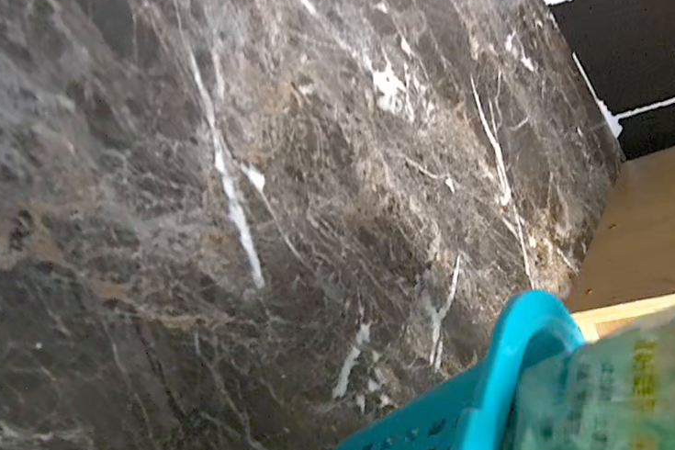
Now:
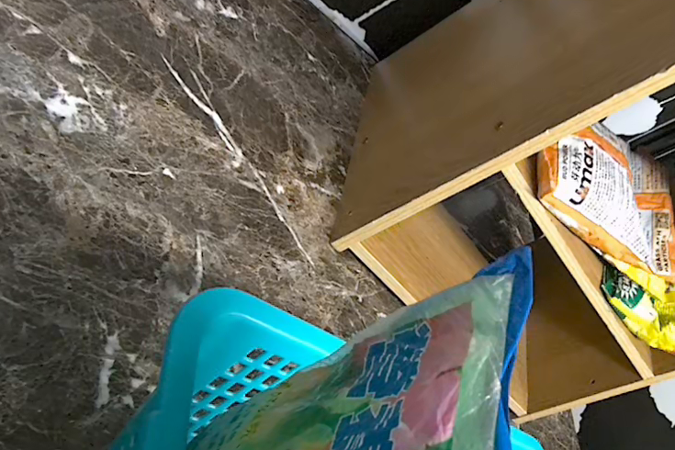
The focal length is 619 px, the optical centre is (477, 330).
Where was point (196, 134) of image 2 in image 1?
[479, 158]
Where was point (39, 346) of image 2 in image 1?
[303, 306]
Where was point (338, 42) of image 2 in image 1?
[601, 128]
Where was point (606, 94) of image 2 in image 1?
out of view
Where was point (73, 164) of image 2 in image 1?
[379, 140]
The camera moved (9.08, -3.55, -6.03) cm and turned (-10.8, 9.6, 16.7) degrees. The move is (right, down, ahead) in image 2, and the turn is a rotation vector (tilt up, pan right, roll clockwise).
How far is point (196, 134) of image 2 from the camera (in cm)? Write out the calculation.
In image 1: (479, 158)
Lens distortion: small, but non-square pixels can throw off triangulation
Depth by eye ~ 42.6 cm
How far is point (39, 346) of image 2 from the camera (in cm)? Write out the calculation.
In image 1: (303, 306)
Lens distortion: small
With the camera's turn undone = (303, 306) rotated by (10.8, -9.6, -16.7) degrees = (164, 255)
Shift in x = 164 - 39 = 125 px
Pixels from centre = 164 - 477 = -313 px
Depth = (focal length * move right - pixels from centre * move ahead) / shift = (619 * 9.08 - (-313) * (-6.03)) / 125 = (5620.52 - 1887.39) / 125 = 3733.13 / 125 = 29.9 cm
